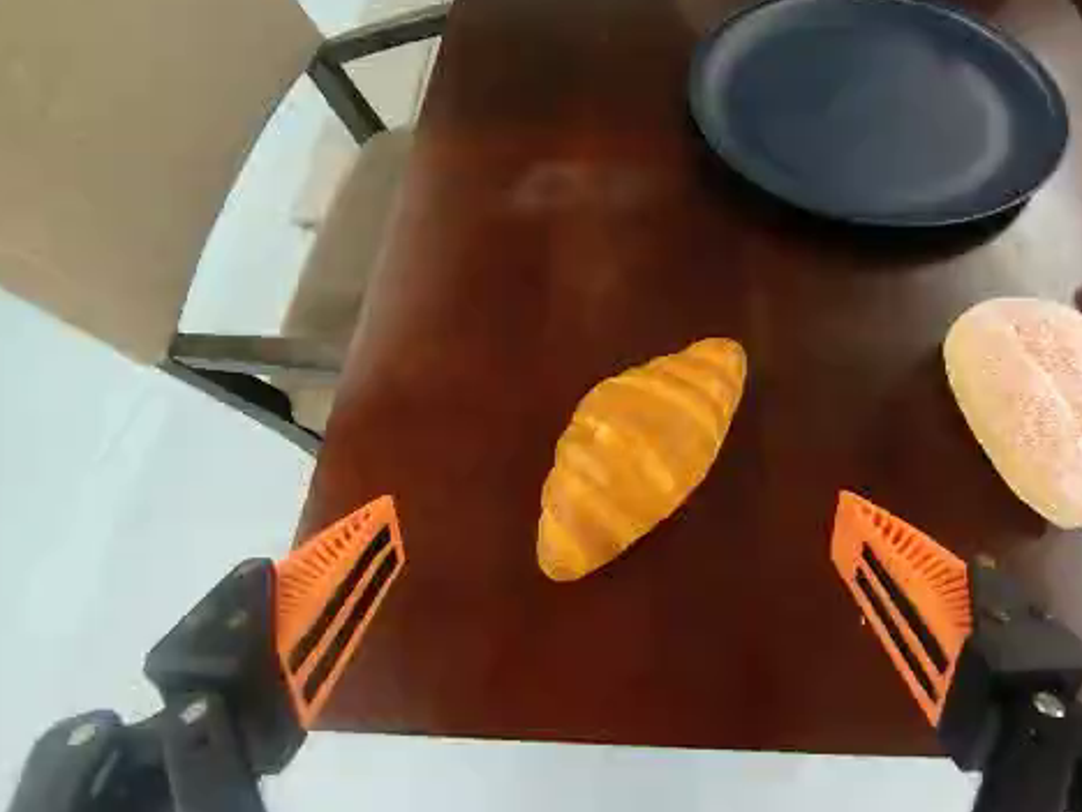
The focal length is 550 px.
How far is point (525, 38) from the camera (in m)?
0.448
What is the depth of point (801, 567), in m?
0.258
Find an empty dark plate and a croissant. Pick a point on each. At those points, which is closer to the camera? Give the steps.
Empty dark plate: at (879, 100), depth ≈ 39.8 cm
Croissant: at (646, 461), depth ≈ 23.9 cm
Depths: 23.9 < 39.8
Answer: croissant
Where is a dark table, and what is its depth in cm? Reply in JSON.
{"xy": [546, 190], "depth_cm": 37.1}
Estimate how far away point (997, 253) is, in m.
0.339
